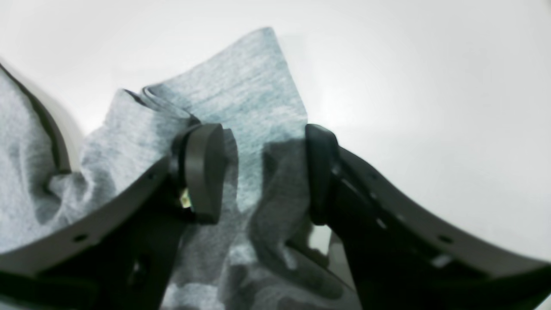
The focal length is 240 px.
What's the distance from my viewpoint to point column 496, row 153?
Approximately 11.4 centimetres

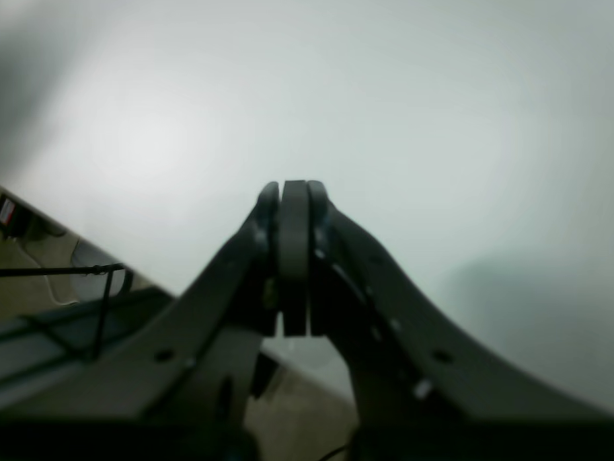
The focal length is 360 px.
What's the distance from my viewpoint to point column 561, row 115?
Approximately 13.2 centimetres

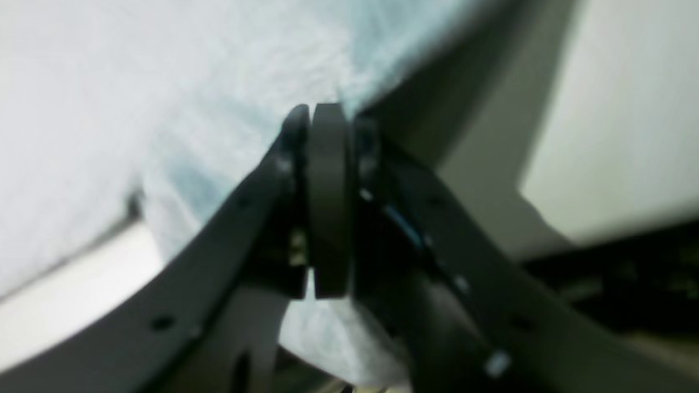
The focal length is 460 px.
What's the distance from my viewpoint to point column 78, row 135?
Approximately 26.5 centimetres

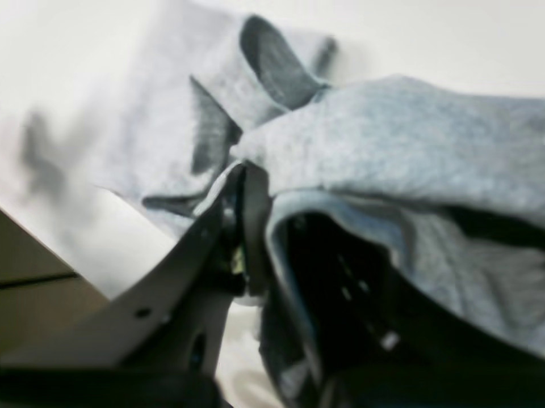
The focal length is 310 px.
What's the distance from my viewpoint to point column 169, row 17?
Approximately 24.5 centimetres

